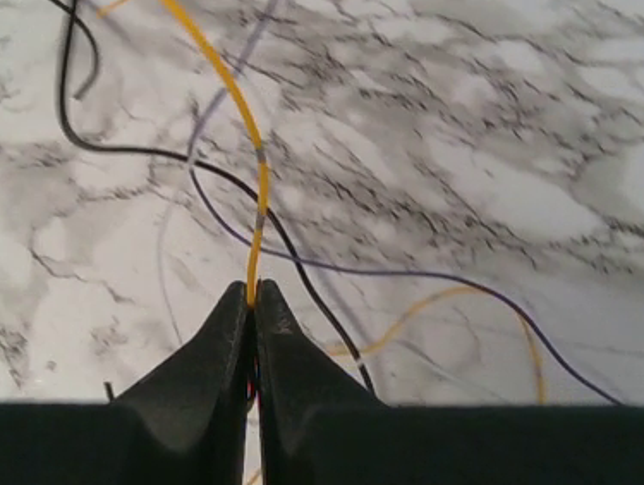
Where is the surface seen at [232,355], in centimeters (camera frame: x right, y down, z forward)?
(-1.4, 1.7, 10.2)

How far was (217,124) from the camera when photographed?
0.299 metres

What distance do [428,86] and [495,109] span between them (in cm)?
3.0

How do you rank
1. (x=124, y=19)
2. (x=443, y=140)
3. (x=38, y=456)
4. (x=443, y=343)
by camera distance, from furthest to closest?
(x=124, y=19) > (x=443, y=140) > (x=443, y=343) > (x=38, y=456)

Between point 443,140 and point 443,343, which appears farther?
point 443,140

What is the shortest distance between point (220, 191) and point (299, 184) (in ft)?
0.113

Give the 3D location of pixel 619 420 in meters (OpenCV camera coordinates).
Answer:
(0.015, 0.009, 0.035)

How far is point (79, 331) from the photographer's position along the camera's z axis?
0.916 ft

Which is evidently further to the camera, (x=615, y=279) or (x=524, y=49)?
(x=524, y=49)

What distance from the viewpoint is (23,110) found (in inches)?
12.16

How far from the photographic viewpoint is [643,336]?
264mm

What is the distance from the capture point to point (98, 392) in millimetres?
272

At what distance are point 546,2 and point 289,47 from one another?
116 millimetres

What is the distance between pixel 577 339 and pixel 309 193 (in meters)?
0.119

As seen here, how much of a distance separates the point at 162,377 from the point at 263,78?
0.767 feet

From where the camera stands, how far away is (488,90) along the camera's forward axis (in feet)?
0.967

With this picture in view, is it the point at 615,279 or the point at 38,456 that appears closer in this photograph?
the point at 38,456

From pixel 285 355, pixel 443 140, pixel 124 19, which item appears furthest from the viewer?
pixel 124 19

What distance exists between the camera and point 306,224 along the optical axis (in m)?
0.285

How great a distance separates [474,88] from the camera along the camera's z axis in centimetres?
29.5

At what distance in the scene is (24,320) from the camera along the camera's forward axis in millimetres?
282

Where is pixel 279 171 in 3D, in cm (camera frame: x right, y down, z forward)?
(-1.9, -3.1, 29.2)

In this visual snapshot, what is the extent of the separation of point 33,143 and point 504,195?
0.212m
